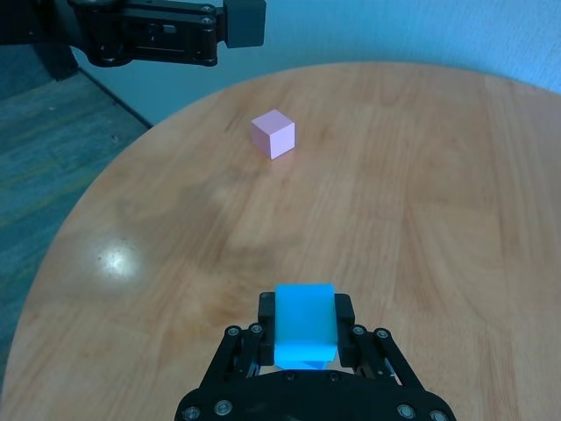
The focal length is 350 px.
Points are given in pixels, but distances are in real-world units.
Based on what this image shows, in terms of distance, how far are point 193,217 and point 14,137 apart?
5.118 ft

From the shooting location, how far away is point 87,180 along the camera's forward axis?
4.104 feet

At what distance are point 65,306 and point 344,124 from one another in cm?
30.4

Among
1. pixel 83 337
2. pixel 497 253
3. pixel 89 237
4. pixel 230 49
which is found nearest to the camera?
pixel 83 337

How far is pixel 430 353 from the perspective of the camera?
0.713ft

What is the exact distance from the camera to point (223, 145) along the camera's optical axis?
358 millimetres

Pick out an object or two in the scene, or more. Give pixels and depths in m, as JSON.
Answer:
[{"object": "light blue block", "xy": [304, 324], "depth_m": 0.158}]

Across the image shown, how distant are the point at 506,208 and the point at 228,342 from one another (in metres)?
0.269

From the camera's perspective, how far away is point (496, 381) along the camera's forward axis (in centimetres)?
20.5

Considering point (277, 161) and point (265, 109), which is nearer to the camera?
point (277, 161)

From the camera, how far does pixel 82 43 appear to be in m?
0.140

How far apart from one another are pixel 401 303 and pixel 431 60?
1.282 ft

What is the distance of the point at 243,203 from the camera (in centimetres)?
30.5

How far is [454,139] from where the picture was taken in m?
0.352

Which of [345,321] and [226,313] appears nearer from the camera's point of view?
[345,321]

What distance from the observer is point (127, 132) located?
4.648 ft

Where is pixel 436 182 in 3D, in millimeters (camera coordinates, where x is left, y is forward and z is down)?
(-142, 313, -27)

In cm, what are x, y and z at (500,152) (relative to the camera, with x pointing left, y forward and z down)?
(-21.6, 33.6, -5.9)
